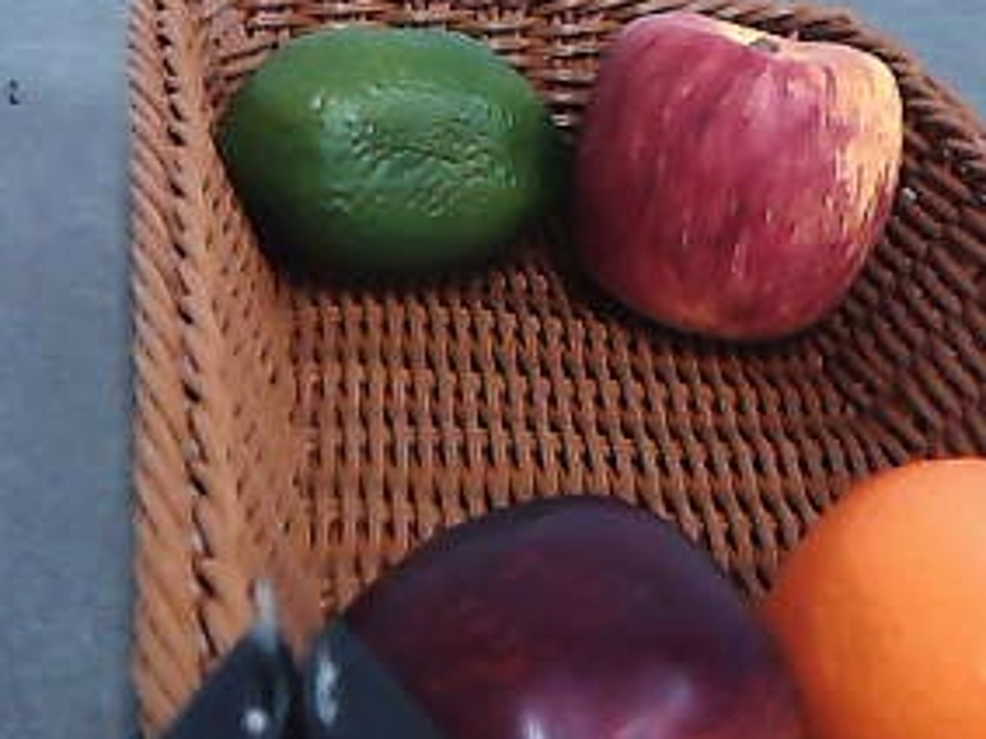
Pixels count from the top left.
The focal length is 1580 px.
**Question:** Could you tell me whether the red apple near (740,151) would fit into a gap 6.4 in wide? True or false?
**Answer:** True

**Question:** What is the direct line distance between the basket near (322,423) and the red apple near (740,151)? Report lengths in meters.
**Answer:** Roughly 0.105 m.

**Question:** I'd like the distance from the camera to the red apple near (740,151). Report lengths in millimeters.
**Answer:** Depth: 334 mm.

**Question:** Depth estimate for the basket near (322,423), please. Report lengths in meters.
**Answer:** The basket near (322,423) sits about 0.329 m away.

